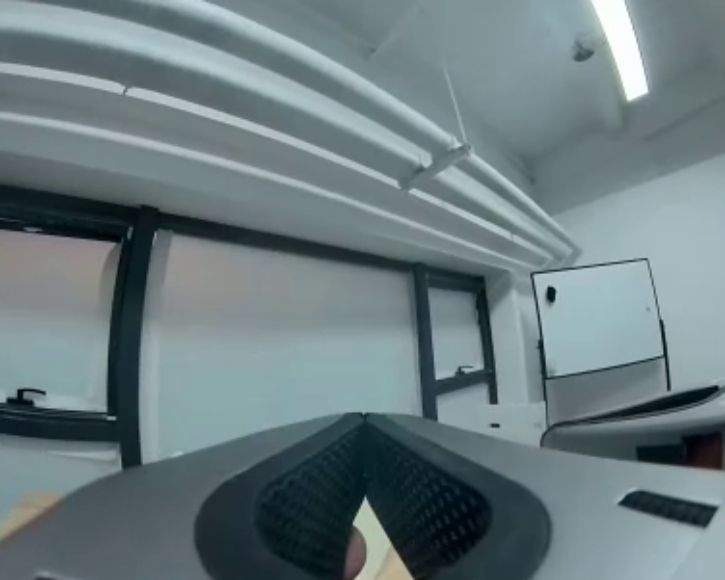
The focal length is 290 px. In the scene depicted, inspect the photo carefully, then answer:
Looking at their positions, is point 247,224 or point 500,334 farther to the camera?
point 500,334

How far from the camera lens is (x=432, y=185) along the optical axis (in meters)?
1.363

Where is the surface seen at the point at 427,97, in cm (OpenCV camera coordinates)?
(49.5, -147.9, 192.4)

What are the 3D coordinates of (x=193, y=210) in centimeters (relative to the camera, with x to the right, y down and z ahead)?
(-70.6, -32.3, 108.7)

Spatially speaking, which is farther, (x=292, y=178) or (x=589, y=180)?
(x=589, y=180)

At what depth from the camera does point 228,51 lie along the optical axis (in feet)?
1.950

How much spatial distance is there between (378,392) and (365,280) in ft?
2.207

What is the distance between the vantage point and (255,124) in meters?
0.886

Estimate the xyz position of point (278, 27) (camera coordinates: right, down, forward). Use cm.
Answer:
(-45.1, -137.4, 115.8)

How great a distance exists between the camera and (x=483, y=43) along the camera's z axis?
61.53 inches

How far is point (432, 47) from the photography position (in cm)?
162.0

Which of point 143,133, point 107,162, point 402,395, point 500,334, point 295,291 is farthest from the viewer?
point 500,334

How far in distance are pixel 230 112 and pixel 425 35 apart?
1.598 meters

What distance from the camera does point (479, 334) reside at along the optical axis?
237.0cm

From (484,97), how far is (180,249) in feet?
8.330

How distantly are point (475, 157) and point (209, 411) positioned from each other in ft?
5.313

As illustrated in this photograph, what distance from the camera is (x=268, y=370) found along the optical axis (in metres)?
1.311

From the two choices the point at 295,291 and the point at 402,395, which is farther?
the point at 402,395

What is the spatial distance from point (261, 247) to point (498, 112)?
7.892 ft

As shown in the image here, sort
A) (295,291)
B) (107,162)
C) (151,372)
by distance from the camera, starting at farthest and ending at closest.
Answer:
(295,291)
(151,372)
(107,162)

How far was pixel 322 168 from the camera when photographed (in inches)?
48.30

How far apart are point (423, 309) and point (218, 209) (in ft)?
4.473

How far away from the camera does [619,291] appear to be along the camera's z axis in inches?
73.81
